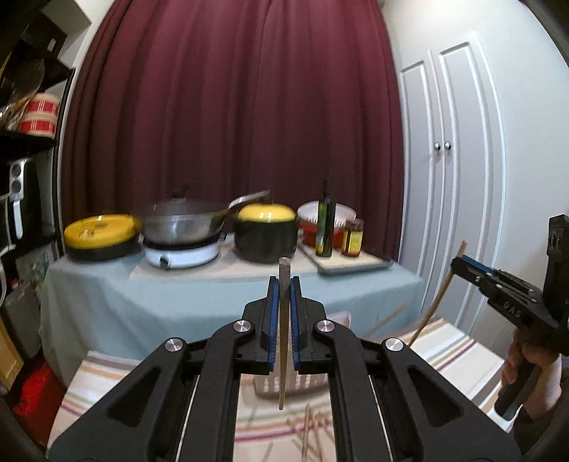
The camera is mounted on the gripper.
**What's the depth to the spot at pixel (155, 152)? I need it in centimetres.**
The depth is 83.2 cm.

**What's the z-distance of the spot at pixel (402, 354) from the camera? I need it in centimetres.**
Roughly 6.0 cm from the viewpoint.

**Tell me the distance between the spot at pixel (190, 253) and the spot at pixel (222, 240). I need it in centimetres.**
Approximately 29.6 cm.

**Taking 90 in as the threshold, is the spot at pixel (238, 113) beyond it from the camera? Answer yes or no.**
no

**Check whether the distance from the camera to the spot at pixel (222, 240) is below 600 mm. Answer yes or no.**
no

